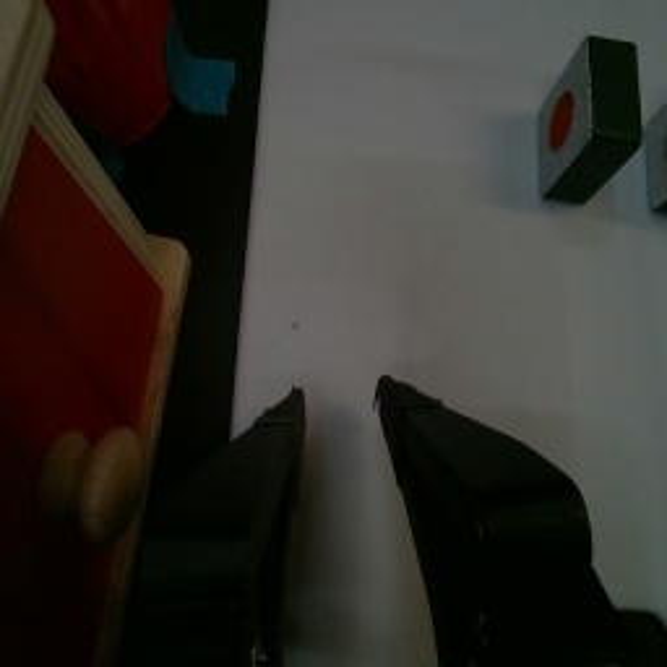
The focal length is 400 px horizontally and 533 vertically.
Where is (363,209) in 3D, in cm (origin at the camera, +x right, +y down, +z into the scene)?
(1.3, -4.4, 18.0)

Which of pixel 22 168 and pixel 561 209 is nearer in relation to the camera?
pixel 22 168

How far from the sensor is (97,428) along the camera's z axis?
4.91 inches

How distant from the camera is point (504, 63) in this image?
7.75 inches

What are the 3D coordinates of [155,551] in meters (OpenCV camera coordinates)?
(-0.031, 0.028, 0.070)

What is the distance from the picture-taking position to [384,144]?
7.32 inches

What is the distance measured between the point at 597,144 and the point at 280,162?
12.9 cm

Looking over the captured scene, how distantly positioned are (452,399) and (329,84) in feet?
0.41

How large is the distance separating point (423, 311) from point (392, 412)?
0.181 ft

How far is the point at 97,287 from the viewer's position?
4.68 inches

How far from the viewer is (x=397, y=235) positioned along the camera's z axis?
0.583 ft

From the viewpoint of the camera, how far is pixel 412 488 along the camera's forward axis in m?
0.12

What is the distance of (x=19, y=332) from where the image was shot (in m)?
0.09

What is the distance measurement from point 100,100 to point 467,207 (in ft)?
0.52

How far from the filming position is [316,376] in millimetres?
165

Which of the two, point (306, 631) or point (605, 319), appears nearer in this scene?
point (306, 631)

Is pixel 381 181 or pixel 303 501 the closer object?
pixel 303 501

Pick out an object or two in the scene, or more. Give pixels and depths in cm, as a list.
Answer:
- smooth white cutting board (418,261): 17.6 cm
